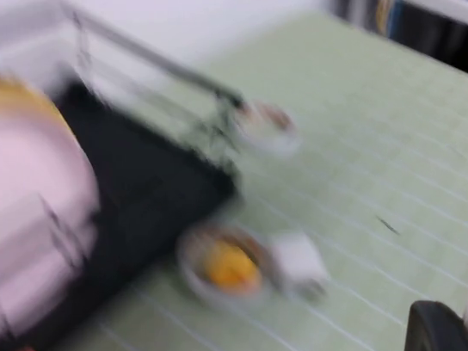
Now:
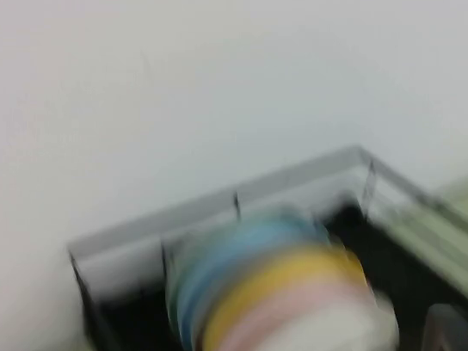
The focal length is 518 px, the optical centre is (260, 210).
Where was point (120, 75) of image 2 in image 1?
out of view
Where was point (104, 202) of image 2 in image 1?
out of view
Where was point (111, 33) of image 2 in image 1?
out of view
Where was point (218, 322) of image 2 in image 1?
out of view
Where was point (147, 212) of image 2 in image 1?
out of view
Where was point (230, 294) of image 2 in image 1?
out of view
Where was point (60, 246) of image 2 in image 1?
out of view
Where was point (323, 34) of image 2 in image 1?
out of view
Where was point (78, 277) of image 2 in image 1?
out of view
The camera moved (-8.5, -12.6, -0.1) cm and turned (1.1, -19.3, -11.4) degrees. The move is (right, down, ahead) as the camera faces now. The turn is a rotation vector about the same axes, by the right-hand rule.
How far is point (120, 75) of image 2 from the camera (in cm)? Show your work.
In image 1: out of view, so can't triangulate
Estimated depth ≈ 45.9 cm
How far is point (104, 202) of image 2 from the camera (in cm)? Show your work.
In image 1: out of view, so can't triangulate
Estimated depth ≈ 53.5 cm
